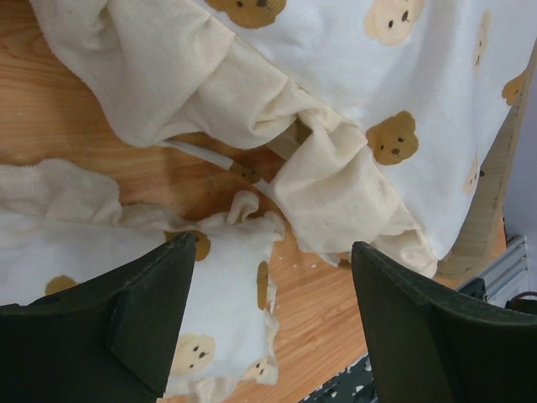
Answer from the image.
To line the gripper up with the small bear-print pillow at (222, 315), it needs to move 3.6 centimetres left.
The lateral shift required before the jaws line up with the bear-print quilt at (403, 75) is 7.4 centimetres right.
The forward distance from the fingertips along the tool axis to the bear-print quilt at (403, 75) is 9.9 centimetres.
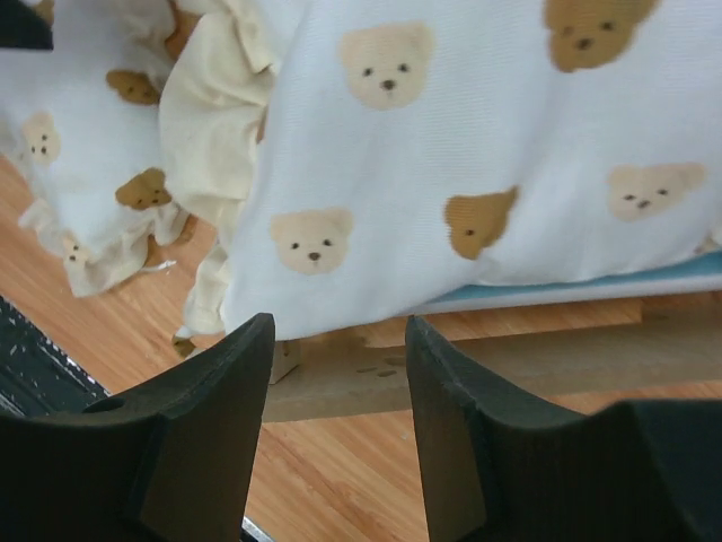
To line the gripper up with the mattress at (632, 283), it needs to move 14.3 centimetres right.
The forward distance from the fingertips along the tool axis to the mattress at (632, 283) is 5.3 centimetres.
